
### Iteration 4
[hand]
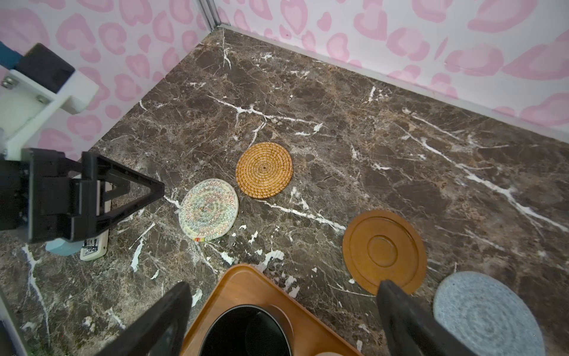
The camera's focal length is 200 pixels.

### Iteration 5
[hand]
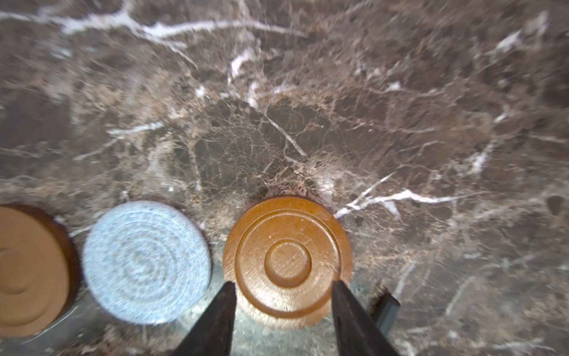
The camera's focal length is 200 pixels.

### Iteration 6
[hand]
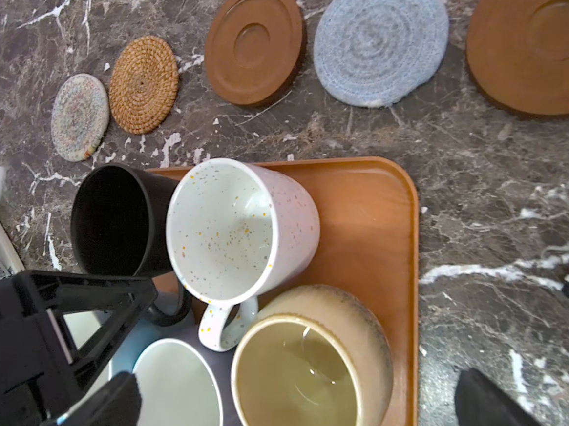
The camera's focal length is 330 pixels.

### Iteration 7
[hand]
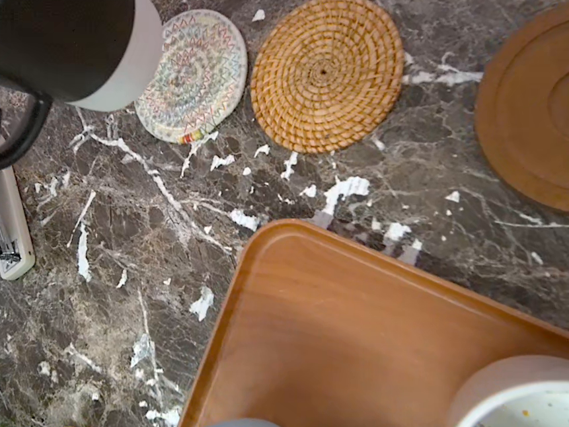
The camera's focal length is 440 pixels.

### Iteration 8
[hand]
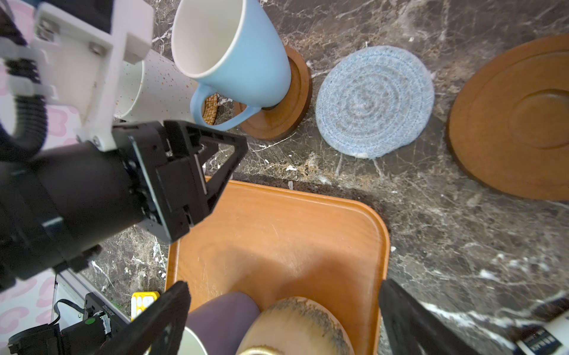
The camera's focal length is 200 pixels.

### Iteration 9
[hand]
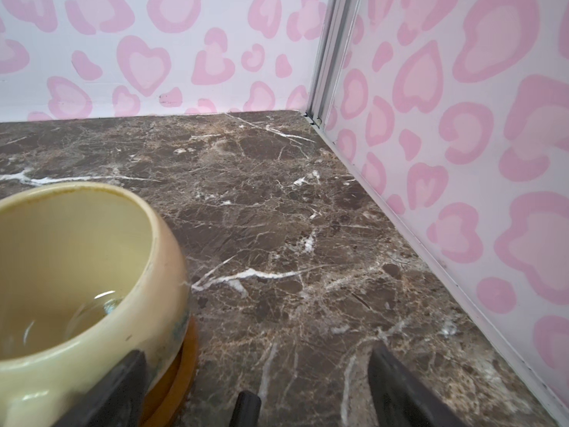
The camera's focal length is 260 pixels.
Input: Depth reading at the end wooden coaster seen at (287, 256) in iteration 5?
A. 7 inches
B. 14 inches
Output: A. 7 inches
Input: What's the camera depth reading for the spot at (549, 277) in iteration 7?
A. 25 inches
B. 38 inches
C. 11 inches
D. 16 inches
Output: C. 11 inches
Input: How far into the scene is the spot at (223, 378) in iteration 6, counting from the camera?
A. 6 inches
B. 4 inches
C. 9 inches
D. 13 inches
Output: C. 9 inches
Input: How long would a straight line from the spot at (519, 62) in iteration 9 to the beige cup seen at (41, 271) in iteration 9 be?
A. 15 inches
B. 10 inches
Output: A. 15 inches
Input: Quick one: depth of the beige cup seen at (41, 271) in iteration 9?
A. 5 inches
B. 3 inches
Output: A. 5 inches
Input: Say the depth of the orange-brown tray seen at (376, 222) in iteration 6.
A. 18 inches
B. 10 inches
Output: B. 10 inches
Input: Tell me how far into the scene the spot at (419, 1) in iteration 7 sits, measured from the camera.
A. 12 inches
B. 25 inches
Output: A. 12 inches
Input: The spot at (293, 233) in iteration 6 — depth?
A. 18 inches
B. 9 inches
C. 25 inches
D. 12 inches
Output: B. 9 inches
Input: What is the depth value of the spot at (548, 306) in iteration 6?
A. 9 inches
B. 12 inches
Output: A. 9 inches
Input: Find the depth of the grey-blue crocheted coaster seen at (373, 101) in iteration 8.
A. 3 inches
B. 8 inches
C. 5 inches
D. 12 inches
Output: B. 8 inches
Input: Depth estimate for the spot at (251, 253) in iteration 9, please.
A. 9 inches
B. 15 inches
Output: A. 9 inches
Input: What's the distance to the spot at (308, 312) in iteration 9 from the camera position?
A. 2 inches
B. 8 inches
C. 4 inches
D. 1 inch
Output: B. 8 inches
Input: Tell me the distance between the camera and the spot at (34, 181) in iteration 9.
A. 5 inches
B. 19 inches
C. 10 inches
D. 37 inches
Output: C. 10 inches
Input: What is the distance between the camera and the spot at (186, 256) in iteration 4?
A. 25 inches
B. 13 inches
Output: B. 13 inches
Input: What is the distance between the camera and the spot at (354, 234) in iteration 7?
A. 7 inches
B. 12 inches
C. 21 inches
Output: B. 12 inches
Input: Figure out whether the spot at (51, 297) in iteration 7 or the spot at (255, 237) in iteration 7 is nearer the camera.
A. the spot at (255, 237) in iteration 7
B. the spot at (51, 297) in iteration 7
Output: A. the spot at (255, 237) in iteration 7
